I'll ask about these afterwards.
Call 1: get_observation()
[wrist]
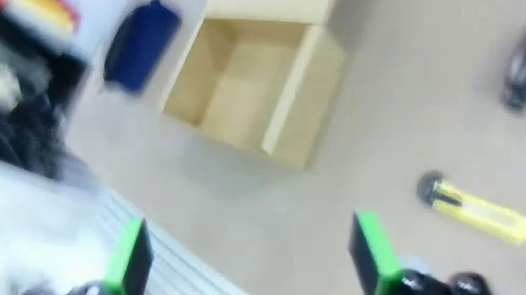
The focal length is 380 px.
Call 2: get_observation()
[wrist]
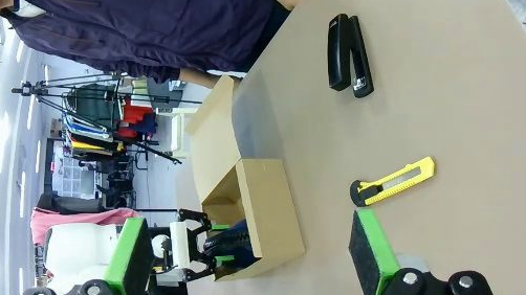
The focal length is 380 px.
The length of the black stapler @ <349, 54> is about 4.5in.
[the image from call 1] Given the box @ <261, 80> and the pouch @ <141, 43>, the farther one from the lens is the pouch.
